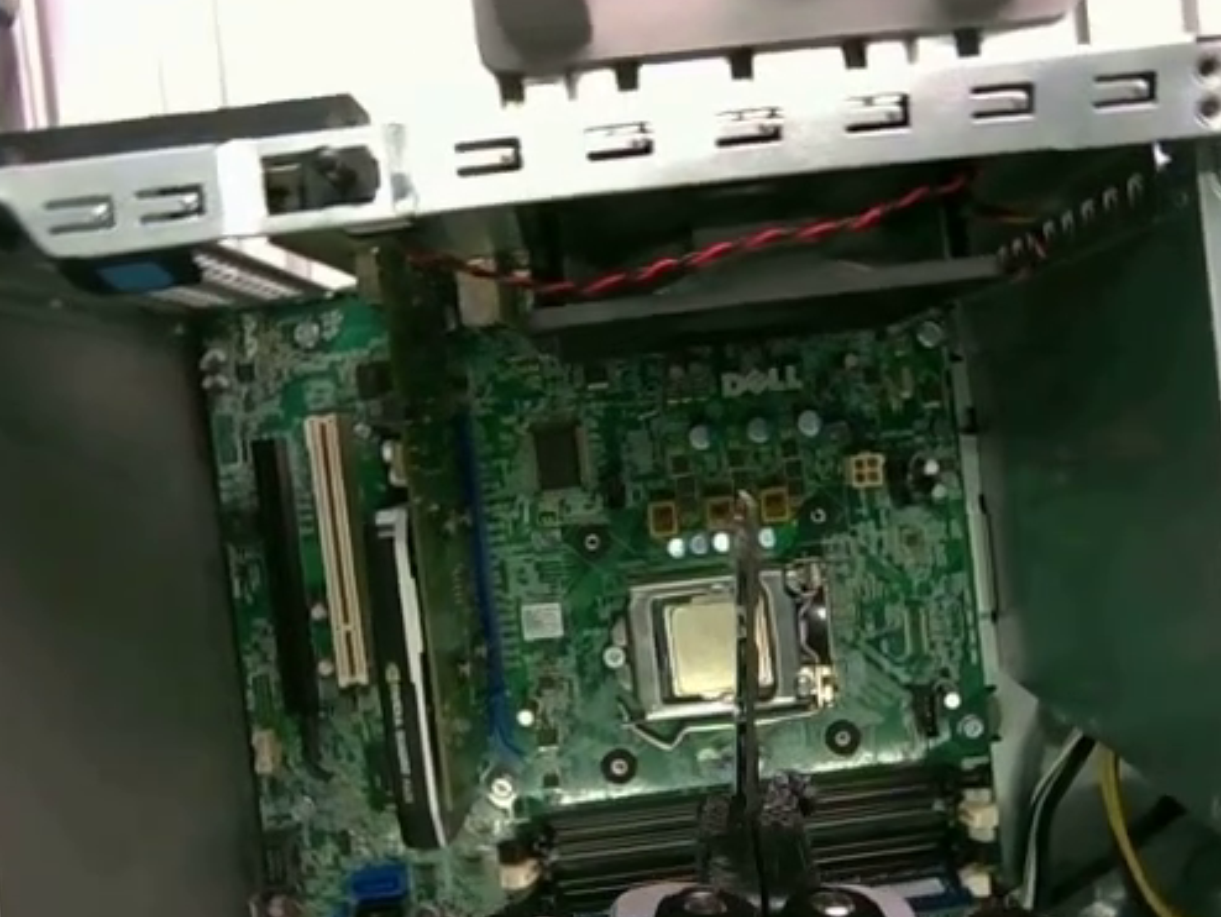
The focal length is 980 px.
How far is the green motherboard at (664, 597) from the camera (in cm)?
32.4
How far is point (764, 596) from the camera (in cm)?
31.9
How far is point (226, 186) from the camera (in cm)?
16.2
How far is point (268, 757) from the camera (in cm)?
31.7
